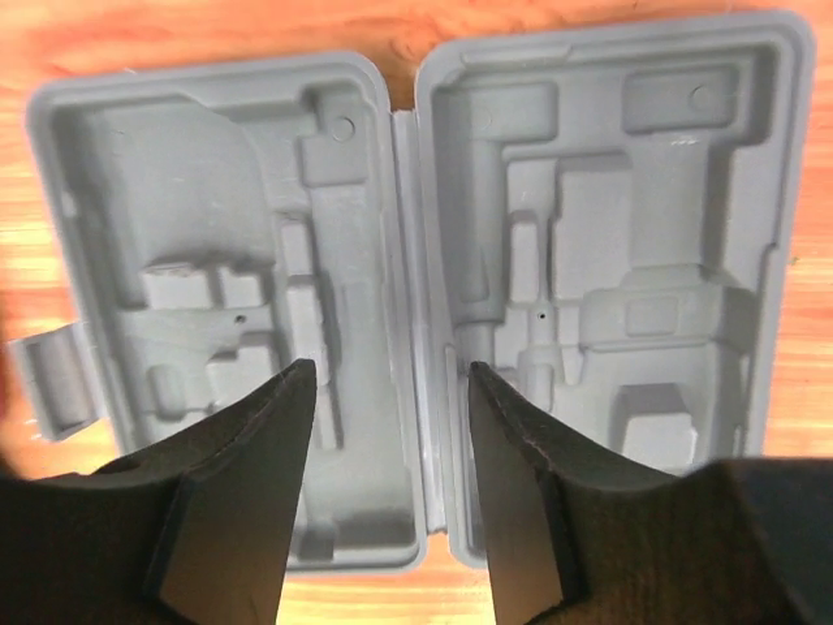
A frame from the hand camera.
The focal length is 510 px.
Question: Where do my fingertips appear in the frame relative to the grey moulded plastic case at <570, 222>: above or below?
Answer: The fingertips appear below the grey moulded plastic case at <570, 222> in the frame.

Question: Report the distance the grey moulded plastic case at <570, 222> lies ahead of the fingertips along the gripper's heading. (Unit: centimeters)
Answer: Estimated 5.4 centimeters.

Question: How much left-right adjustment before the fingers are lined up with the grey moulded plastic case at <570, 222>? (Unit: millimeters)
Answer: Approximately 61 millimeters to the right.

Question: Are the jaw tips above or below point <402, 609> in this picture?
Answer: In the picture, the jaw tips are above point <402, 609>.

